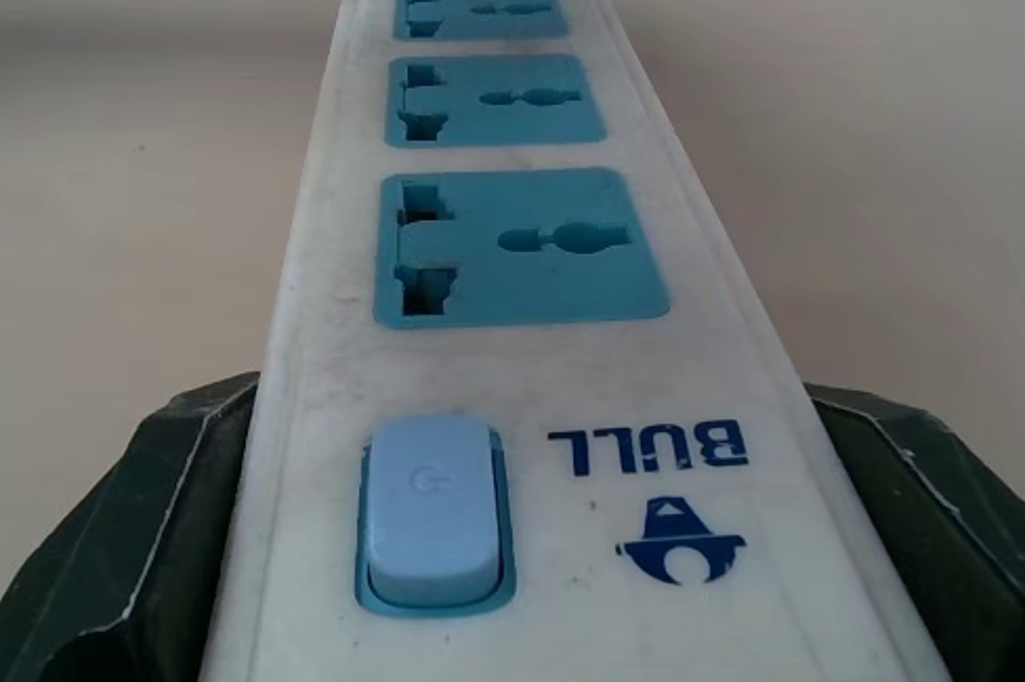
* **depth reading for the pale blue switch seen at 429,523:** 6.6 centimetres
* **the pale blue switch seen at 429,523 longest dimension:** 1.7 centimetres
* **the power strip seen at 532,391 ↔ the pale blue switch seen at 429,523 distance:** 1.9 centimetres
* **breadth of the pale blue switch seen at 429,523:** 1.1 centimetres
